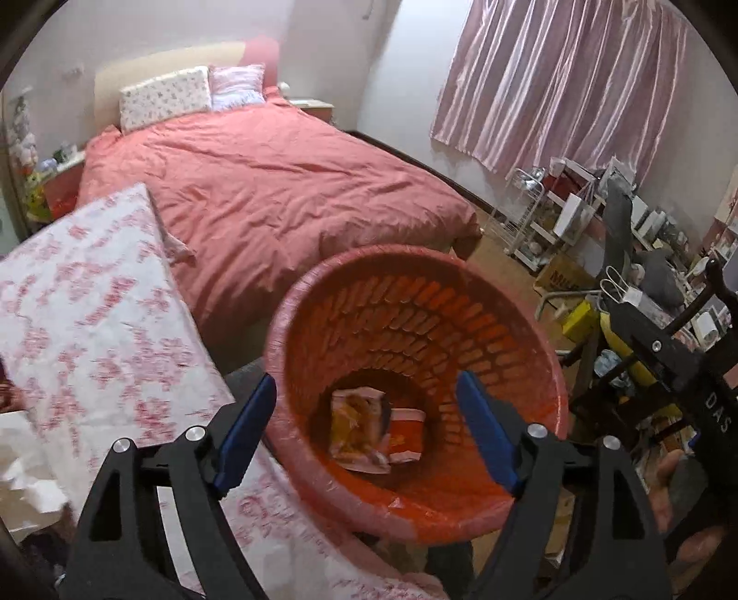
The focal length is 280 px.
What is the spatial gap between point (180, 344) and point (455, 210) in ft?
3.43

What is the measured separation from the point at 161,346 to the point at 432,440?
1.254 feet

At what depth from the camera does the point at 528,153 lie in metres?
1.68

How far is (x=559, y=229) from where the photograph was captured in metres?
1.40

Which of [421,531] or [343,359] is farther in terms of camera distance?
[343,359]

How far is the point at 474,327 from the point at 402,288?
0.10m

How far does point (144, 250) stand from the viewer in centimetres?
21.2

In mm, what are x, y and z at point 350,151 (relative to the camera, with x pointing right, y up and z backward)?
(-80, 679, -1164)

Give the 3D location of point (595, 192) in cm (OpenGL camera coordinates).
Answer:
(137.9, 66.1, -121.6)

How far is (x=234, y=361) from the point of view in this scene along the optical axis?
604mm

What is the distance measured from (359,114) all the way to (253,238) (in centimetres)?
284.6

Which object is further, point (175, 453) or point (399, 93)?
point (399, 93)

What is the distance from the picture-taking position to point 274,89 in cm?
173.3

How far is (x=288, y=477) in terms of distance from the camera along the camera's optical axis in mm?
146

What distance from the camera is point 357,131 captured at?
9.277 ft

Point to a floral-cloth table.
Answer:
(93, 314)

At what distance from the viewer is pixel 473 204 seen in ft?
7.45
